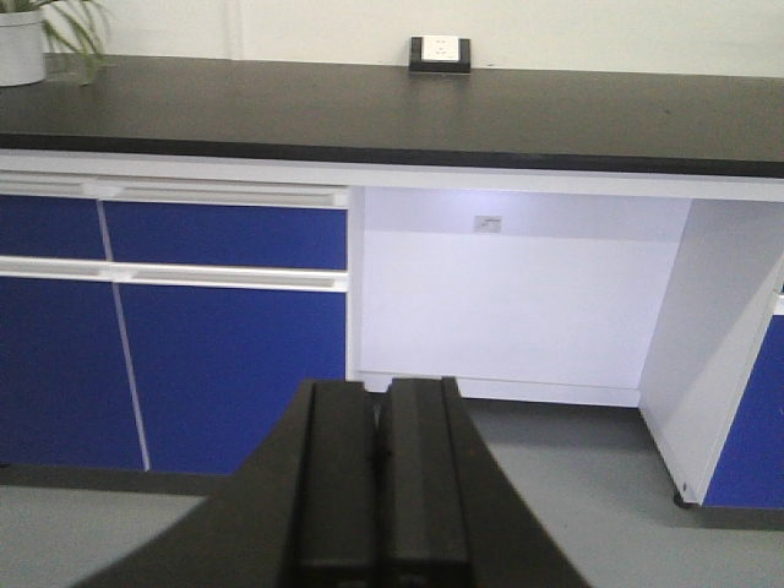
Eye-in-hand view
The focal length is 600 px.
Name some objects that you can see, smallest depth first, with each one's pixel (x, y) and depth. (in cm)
1. blue cabinet: [141, 232]; 96.4 cm
2. blue cabinet: [47, 227]; 96.5 cm
3. blue cabinet: [216, 369]; 107.6 cm
4. blue cabinet: [65, 398]; 111.4 cm
5. blue cabinet: [749, 472]; 112.6 cm

